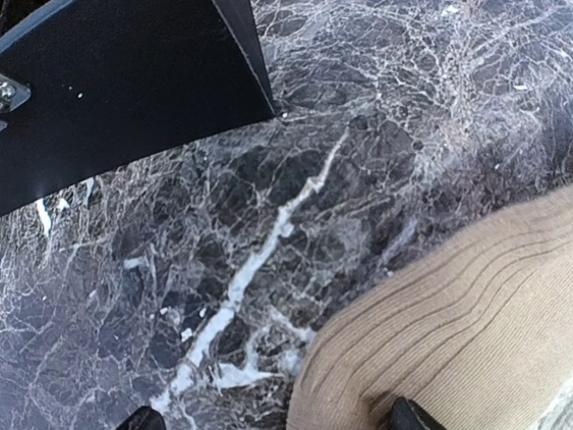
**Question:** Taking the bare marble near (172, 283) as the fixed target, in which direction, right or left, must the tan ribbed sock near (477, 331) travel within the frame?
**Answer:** Left

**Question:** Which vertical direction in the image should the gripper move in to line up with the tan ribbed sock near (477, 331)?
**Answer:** Up

